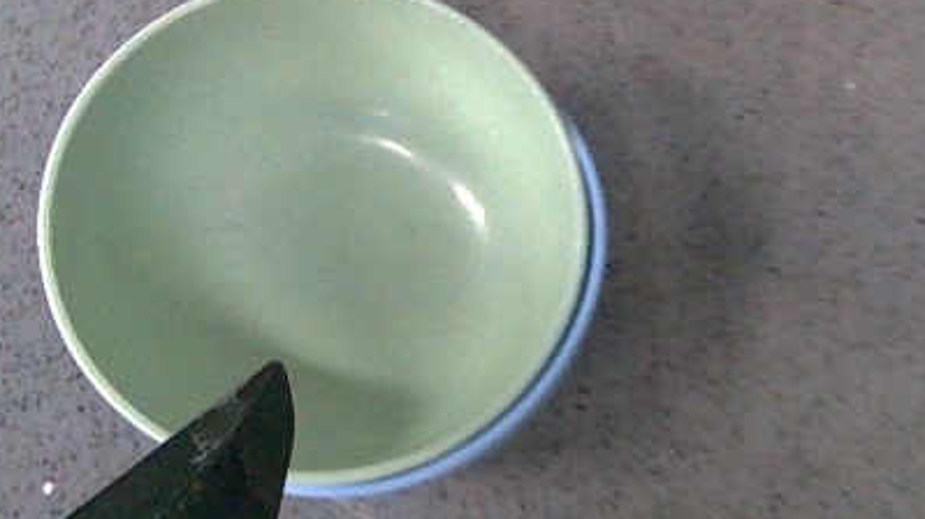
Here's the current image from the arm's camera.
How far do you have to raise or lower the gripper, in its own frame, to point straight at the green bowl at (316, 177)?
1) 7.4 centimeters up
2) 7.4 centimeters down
2)
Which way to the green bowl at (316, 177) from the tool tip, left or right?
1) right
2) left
2)
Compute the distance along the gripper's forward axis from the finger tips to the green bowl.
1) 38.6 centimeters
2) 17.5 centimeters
2)
